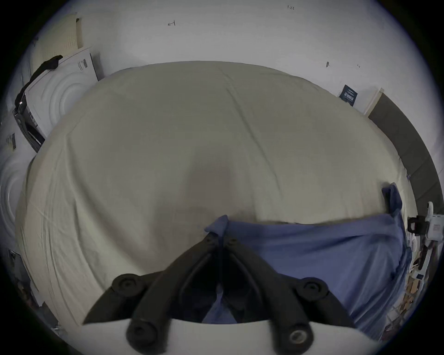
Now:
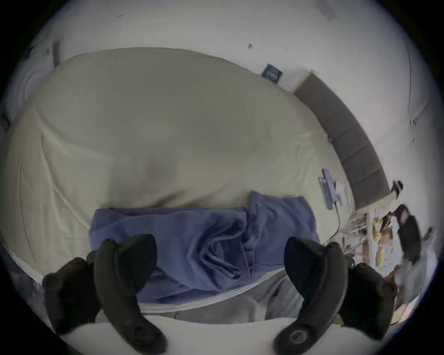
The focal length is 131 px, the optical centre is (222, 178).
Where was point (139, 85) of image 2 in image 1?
[258, 115]
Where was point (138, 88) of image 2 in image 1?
[262, 122]
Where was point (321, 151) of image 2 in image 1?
[405, 196]
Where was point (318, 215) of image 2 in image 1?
out of view
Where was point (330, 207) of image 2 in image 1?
out of view
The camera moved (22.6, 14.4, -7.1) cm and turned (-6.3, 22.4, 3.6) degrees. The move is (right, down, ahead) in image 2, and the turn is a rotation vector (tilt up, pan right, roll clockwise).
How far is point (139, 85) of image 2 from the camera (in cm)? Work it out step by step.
In image 1: (258, 115)
Lens distortion: too large to triangulate
Depth by eye ≈ 28.0 cm
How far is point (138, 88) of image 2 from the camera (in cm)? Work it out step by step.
In image 1: (262, 122)
Lens distortion: too large to triangulate
Depth by eye ≈ 27.2 cm
